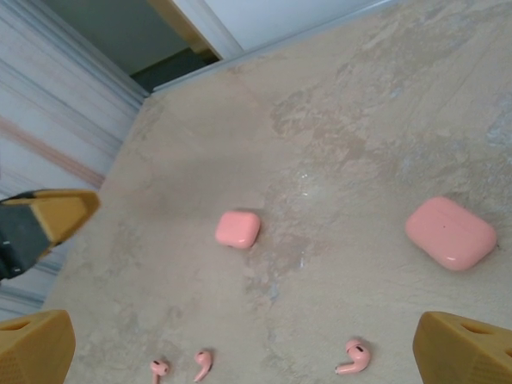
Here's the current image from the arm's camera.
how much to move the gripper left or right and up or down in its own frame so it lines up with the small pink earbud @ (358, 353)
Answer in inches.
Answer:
It's 3.6 inches right and 6.0 inches down in the gripper's frame.
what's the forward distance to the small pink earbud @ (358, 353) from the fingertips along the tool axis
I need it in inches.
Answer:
4.6 inches from the fingertips.
